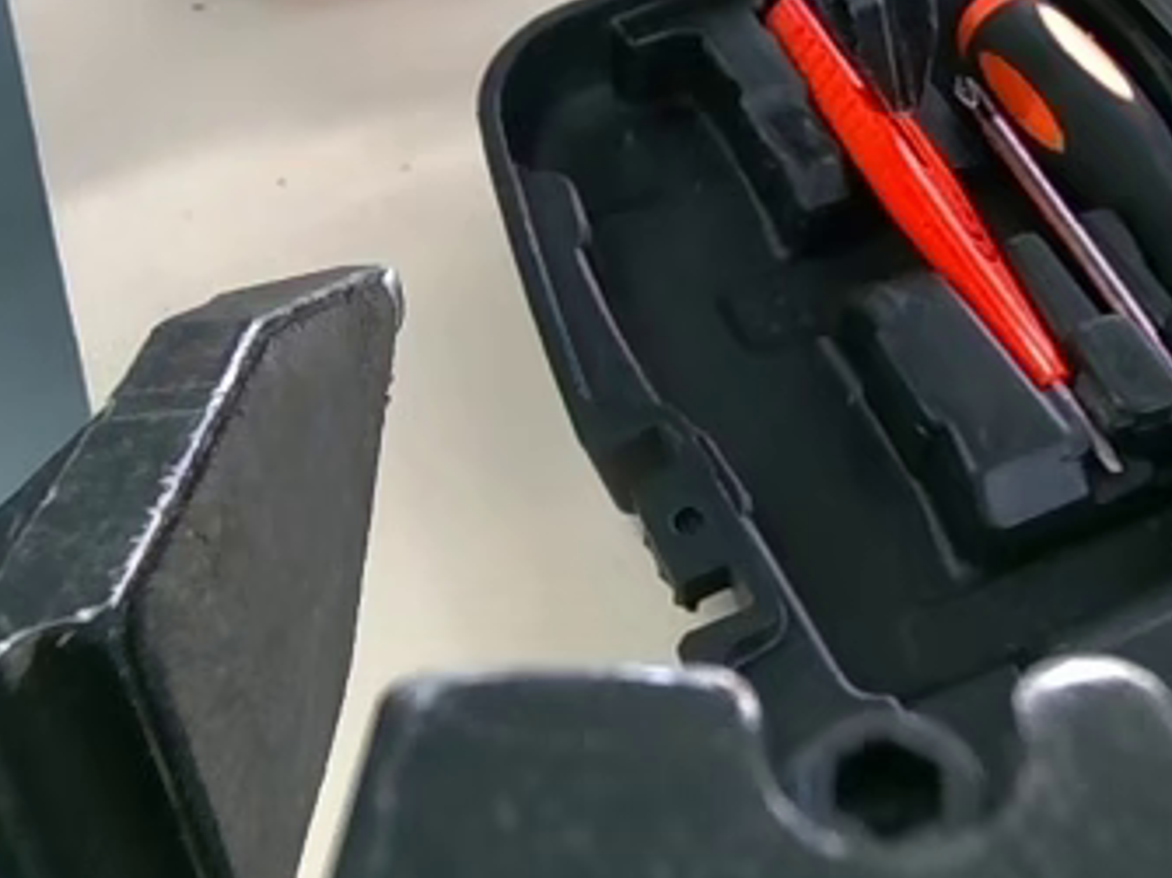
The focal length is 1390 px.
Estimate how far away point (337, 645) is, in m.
0.08
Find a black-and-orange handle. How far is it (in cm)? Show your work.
Pixel: (1075, 103)
Opposite edges: (1064, 177), (1149, 105)
Apparent size = sqrt((1149 - 1064)**2 + (177 - 105)**2) = 111 px
True size ~ 2.2 cm
Depth = focal length * true size / apparent size = 1390 * 2.2 / 111 = 27.5 cm
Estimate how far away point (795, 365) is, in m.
0.25
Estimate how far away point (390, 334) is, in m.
0.10
